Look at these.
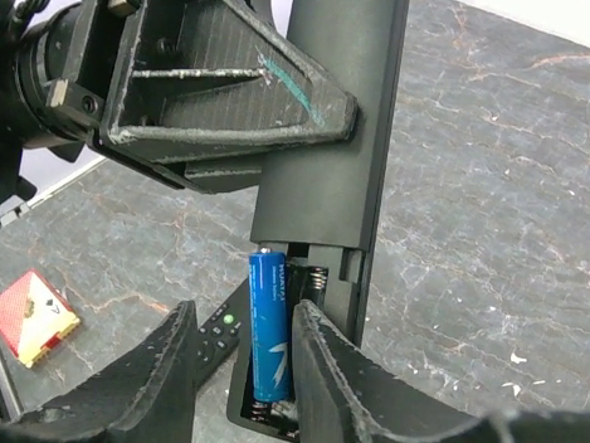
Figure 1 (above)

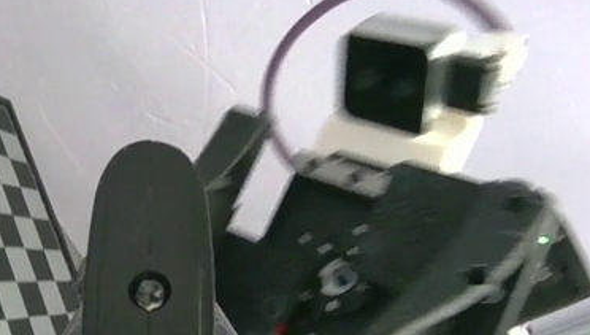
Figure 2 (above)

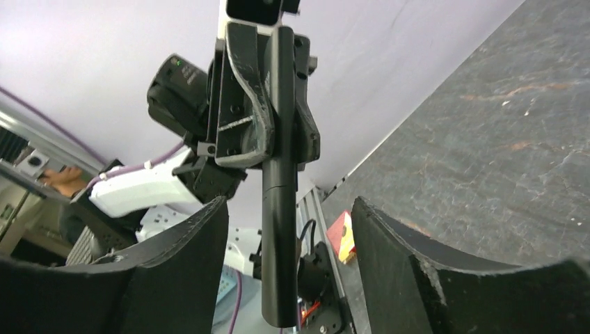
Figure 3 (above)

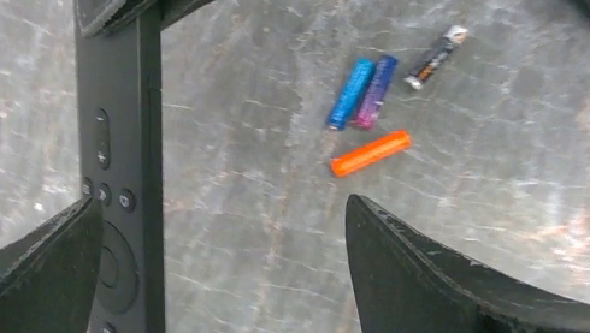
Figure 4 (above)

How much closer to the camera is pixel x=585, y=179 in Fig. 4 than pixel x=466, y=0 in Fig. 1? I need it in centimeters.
48 cm.

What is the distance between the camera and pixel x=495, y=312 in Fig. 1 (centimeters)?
45 cm.

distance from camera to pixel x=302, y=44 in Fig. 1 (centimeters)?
18 cm.

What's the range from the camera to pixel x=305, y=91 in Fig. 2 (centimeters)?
78 cm.

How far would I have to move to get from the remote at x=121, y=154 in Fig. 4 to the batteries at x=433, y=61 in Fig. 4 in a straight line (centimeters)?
19 cm.

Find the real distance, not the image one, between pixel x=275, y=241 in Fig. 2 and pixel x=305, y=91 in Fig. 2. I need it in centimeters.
50 cm.

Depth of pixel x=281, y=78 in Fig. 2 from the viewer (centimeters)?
78 cm.

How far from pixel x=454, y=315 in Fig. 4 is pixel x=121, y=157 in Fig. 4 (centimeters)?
11 cm.

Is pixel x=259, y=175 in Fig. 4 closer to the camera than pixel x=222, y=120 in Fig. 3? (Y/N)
N.

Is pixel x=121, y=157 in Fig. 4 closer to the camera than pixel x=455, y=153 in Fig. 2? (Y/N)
Y.

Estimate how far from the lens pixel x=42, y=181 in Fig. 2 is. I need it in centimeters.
80 cm.

